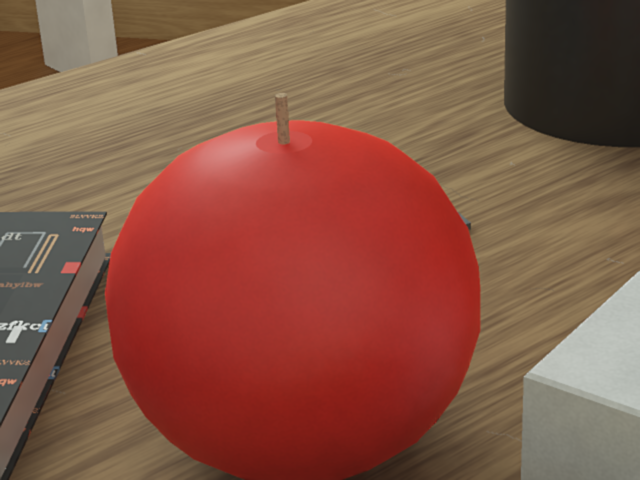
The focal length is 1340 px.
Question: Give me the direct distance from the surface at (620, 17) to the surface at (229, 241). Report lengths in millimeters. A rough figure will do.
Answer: Estimated: 216 mm.

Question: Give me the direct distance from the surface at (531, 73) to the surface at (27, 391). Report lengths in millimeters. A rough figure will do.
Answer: Estimated: 216 mm.

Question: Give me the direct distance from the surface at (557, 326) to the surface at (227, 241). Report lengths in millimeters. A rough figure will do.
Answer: Estimated: 123 mm.

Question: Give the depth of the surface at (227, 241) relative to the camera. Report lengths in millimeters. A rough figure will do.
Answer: Estimated at 254 mm.

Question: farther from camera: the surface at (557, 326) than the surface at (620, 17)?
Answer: No

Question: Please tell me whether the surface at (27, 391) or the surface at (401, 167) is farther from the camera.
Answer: Looks like the surface at (27, 391).

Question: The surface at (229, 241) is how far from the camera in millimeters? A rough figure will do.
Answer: Its depth is about 254 mm.

